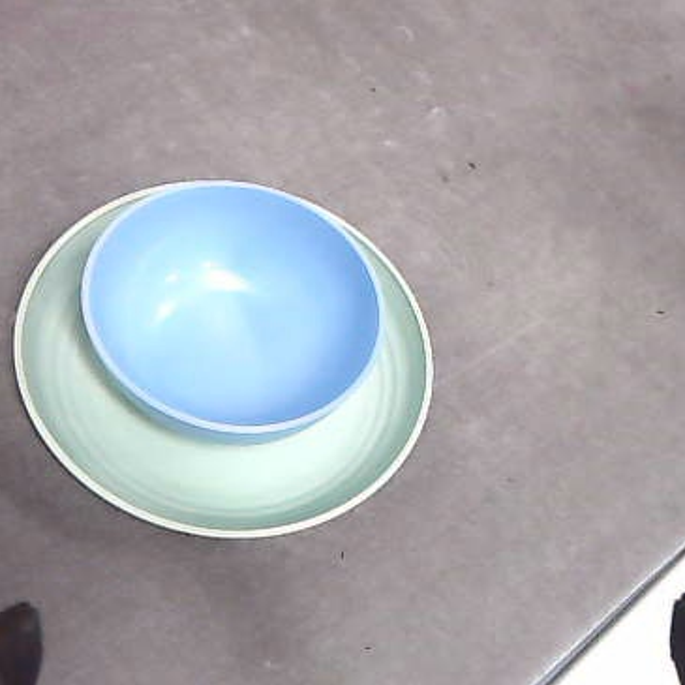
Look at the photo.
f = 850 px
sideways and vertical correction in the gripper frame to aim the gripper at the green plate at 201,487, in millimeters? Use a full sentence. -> To center the green plate at 201,487 on the tool axis, the gripper moves 74 mm left and 98 mm down.
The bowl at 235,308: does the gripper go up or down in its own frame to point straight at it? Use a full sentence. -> In the gripper's own frame, pointing straight at the bowl at 235,308 requires the gripper to move down.
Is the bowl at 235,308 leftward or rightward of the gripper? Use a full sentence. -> To grasp the bowl at 235,308, the jaws have to slide left.
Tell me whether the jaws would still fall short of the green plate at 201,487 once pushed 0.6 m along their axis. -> No
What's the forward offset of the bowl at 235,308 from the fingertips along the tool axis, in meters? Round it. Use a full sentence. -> Ignoring sideways offset, the bowl at 235,308 is ahead of the fingertips along the tool axis by 0.33 m.
